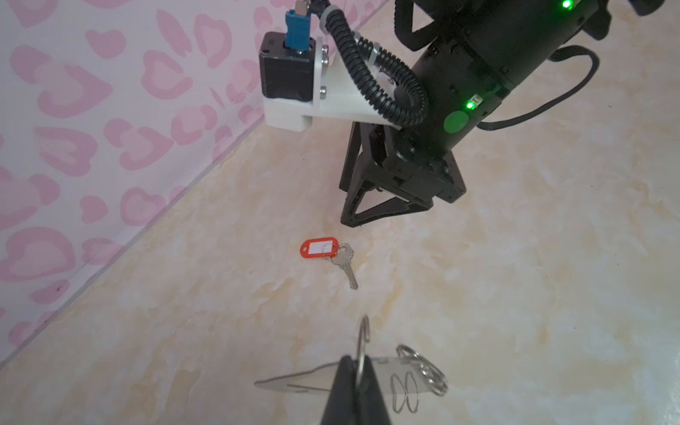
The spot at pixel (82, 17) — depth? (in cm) 33.0
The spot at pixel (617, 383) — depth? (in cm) 21.2
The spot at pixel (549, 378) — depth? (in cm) 22.5
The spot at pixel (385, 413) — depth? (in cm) 7.1
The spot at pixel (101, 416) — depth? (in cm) 31.0
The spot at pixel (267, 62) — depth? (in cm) 16.5
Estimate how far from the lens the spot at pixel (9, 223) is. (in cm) 35.6
